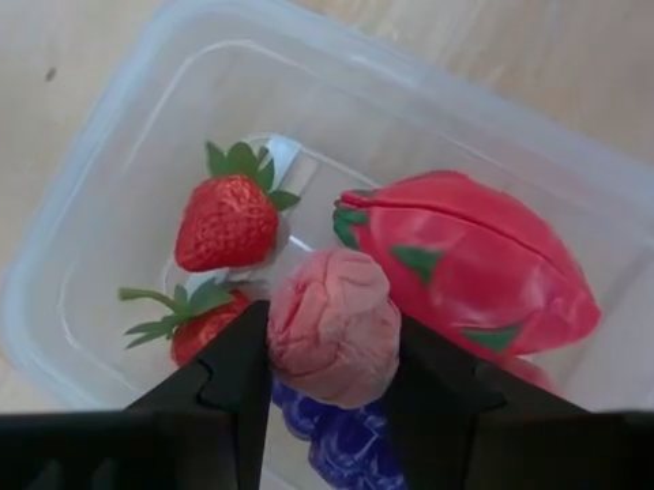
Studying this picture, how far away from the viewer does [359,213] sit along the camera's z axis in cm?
12.5

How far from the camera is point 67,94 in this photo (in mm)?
169

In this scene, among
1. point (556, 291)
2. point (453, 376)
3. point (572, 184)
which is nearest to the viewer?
point (453, 376)

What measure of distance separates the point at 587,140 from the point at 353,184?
82 millimetres

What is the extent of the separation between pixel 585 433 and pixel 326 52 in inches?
6.11

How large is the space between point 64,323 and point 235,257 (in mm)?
81

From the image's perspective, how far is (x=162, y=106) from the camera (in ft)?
0.548

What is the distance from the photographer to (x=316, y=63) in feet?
0.547

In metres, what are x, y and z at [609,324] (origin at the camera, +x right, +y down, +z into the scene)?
(0.094, 0.027, 0.156)

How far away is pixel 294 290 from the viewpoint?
81 millimetres

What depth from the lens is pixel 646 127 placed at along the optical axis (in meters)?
0.161

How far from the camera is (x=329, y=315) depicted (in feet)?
0.247

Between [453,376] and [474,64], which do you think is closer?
[453,376]

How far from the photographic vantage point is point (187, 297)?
0.148 meters

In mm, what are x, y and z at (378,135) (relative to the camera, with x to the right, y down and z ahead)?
(18, -40, 164)

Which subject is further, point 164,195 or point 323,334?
point 164,195

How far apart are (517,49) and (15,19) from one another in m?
0.200

